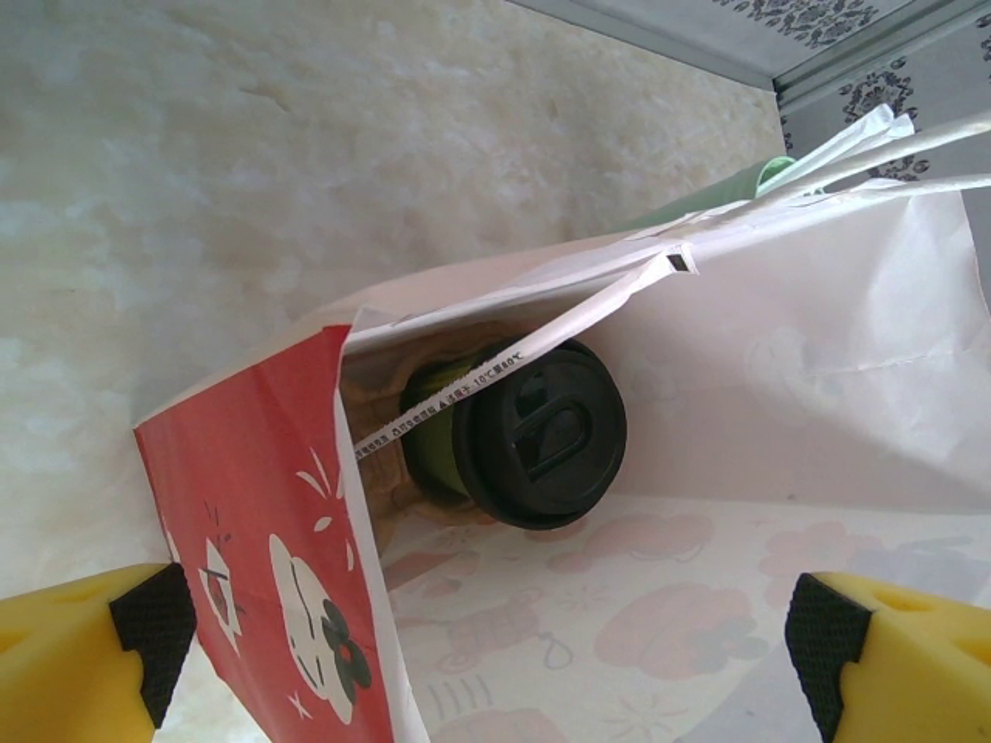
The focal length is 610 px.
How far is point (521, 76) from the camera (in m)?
0.461
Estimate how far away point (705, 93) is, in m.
0.610
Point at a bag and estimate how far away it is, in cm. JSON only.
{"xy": [799, 370], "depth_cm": 23.5}
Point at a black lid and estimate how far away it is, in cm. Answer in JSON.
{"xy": [538, 437], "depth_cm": 25.7}
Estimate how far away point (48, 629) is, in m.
0.070
